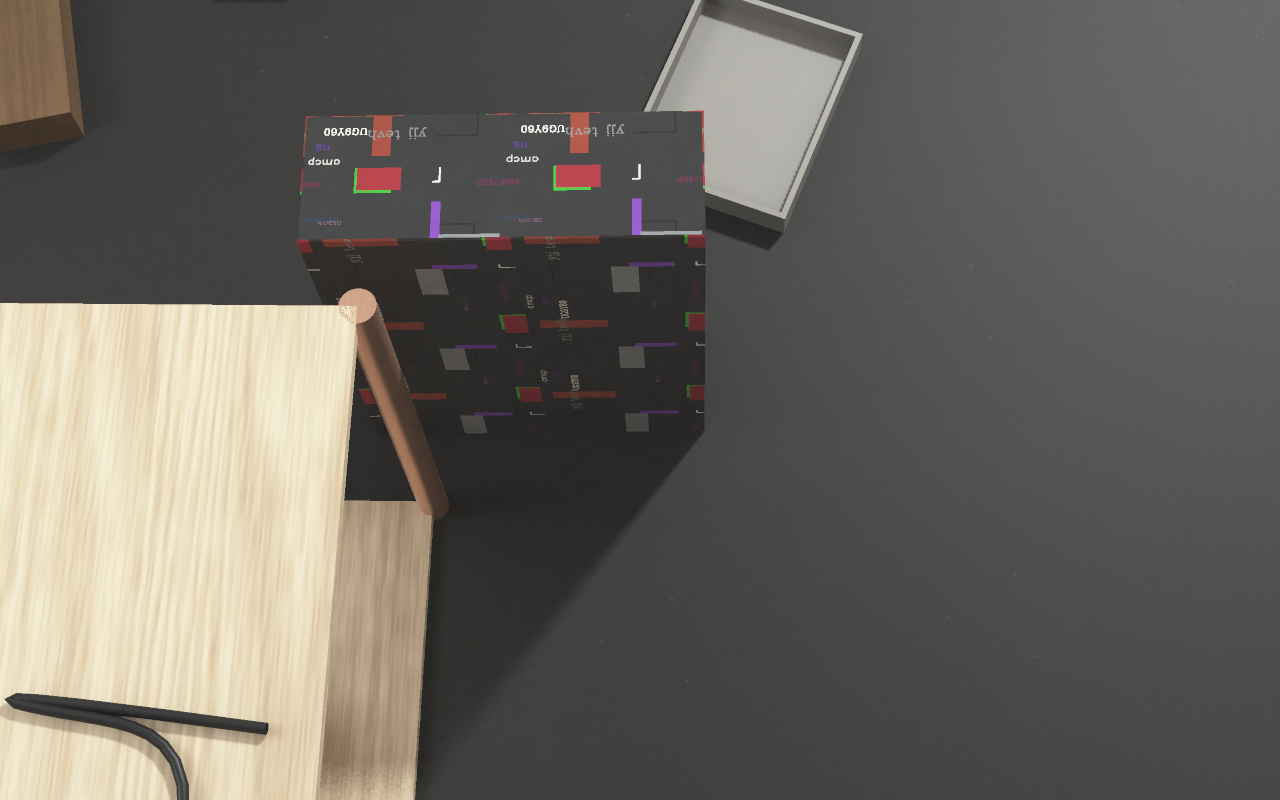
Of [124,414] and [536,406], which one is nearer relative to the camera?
[124,414]

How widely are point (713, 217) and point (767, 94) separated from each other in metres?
0.080

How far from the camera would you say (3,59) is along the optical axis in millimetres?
1048

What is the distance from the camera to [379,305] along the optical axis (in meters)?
0.842

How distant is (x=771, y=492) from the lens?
0.968 metres

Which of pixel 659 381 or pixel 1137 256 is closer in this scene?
pixel 659 381

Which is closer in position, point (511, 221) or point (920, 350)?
point (511, 221)

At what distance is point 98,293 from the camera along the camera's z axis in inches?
40.19

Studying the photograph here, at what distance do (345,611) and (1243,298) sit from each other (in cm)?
48.6

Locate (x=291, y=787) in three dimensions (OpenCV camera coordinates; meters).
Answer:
(-0.123, 0.137, 0.681)

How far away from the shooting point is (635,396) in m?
0.938

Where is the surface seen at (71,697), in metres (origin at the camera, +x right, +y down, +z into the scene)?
(-0.205, 0.107, 0.696)

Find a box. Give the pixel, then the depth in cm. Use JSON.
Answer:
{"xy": [520, 262], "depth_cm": 80.3}

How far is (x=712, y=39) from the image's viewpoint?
106.6 centimetres

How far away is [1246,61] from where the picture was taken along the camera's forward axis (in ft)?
3.460

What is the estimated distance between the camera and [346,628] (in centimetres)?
94.1

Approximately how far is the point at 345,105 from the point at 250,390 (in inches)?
14.10

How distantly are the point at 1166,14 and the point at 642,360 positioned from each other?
15.30 inches
